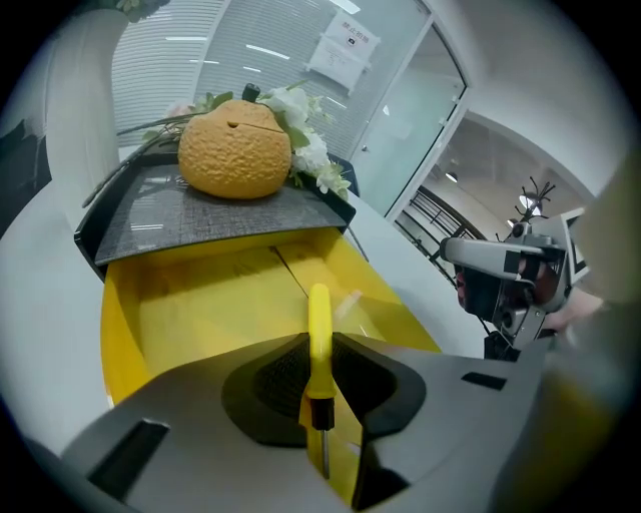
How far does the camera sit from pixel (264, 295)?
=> roughly 12.7 cm
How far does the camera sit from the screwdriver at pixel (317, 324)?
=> roughly 10.8 cm
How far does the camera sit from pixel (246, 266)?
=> roughly 13.8 cm
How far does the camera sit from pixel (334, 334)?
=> roughly 10.3 cm
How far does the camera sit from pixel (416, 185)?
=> roughly 150.6 cm
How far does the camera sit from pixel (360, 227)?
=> roughly 32.1 cm
